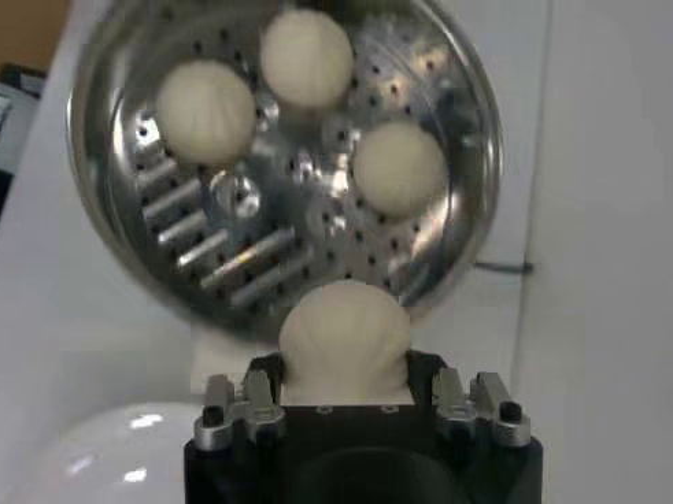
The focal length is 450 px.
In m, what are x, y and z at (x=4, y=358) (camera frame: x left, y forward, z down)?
(0.327, 0.431, 0.105)

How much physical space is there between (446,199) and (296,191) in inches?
4.78

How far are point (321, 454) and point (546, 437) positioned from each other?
42.2 cm

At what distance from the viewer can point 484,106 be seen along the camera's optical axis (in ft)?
1.112

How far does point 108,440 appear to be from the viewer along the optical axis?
42.5 centimetres

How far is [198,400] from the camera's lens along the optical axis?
18.03 inches

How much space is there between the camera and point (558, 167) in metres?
0.565

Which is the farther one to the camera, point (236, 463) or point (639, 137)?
point (639, 137)

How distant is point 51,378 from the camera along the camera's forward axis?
1.430ft

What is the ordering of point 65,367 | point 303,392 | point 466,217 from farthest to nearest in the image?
point 65,367, point 466,217, point 303,392

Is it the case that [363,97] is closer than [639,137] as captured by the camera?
Yes

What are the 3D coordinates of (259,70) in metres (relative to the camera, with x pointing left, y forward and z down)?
(0.066, 0.384, -0.154)

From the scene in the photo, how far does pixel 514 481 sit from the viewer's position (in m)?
0.130

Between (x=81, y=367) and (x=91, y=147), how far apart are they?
0.844ft

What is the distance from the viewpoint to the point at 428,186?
35.7 cm

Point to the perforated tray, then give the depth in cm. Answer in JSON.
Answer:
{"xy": [241, 252], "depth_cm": 35.6}

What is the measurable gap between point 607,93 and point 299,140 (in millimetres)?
370

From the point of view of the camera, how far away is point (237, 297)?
0.351m
